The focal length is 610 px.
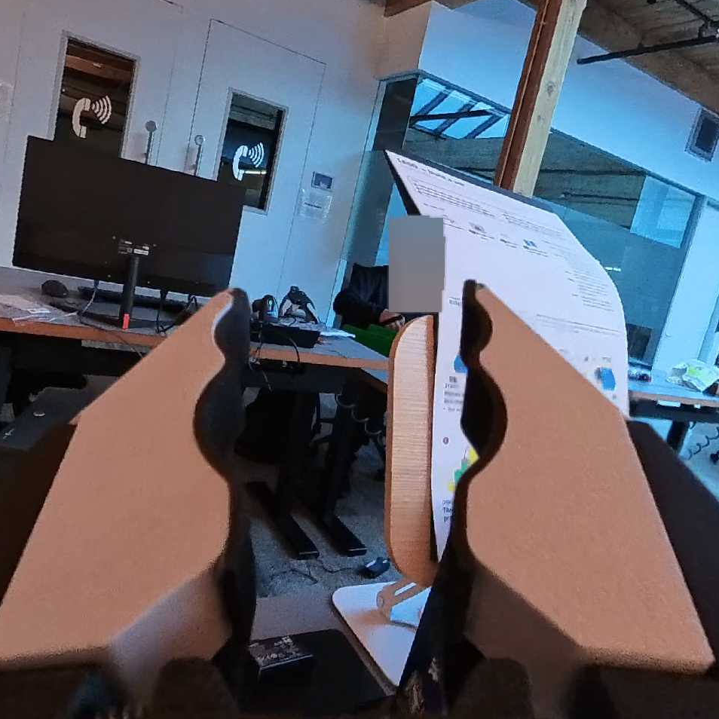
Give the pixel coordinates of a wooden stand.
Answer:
(411, 437)

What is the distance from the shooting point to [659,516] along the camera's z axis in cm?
7.7

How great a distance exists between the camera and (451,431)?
547 millimetres

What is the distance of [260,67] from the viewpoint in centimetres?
443.1

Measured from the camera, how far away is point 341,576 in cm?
206.0

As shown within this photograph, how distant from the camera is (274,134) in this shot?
4639 millimetres

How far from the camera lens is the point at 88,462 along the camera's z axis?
3.38 inches

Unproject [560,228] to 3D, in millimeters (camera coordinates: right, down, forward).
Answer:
(252, -166, 756)

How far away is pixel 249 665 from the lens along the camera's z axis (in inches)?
21.88

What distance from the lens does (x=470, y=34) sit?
4469mm

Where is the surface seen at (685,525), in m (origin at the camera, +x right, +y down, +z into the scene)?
(0.041, 0.020, 0.076)
